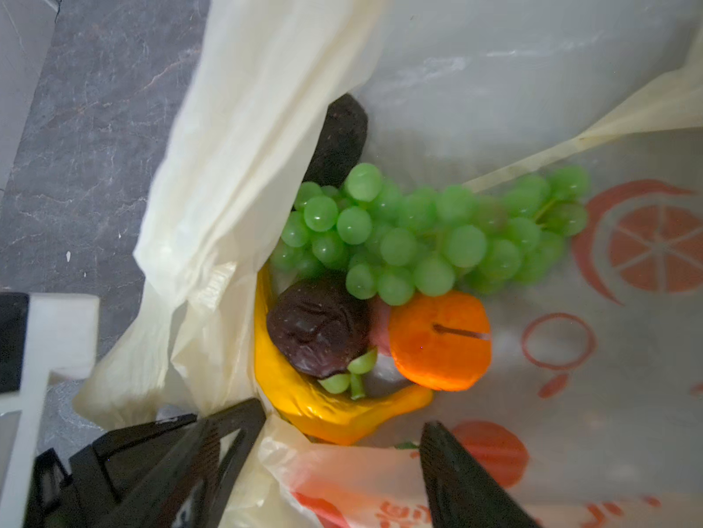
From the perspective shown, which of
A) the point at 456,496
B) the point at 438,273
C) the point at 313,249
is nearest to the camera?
the point at 456,496

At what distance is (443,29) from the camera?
0.706 feet

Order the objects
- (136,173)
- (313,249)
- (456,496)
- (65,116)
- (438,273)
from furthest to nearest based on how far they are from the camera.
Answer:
(65,116) > (136,173) > (313,249) > (438,273) > (456,496)

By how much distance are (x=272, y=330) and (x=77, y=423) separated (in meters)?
0.238

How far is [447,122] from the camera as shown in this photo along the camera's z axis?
0.205 m

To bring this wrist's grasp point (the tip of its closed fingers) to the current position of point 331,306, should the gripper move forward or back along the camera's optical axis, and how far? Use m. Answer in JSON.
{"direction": "forward", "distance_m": 0.062}

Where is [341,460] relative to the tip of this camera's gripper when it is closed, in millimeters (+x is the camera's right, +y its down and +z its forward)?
(5, 46, 60)

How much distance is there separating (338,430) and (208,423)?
0.099 m

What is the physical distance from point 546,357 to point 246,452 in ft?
0.571

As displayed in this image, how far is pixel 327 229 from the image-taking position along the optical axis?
0.157 m

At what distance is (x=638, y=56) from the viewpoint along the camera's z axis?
0.614 ft

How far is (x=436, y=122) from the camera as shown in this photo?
207 mm

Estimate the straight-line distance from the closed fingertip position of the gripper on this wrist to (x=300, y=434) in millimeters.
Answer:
84

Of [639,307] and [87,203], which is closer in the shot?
[639,307]

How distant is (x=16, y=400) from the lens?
0.092m

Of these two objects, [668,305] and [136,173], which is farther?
[136,173]

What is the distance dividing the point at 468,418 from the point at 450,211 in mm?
114

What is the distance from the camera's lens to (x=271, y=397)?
0.555 ft

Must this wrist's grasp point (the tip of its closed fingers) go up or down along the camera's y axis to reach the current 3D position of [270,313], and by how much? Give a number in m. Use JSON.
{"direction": "up", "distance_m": 0.024}

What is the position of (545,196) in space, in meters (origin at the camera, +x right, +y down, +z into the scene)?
(0.102, -0.033, 0.167)

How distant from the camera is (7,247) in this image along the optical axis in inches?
11.85

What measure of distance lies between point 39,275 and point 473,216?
0.412 metres

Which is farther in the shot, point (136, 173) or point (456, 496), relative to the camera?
point (136, 173)

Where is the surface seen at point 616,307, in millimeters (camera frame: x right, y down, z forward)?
(140, 21, 172)

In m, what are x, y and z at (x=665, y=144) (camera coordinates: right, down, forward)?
(0.168, -0.060, 0.178)

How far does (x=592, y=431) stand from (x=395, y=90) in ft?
0.736

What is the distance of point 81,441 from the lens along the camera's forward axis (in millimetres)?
238
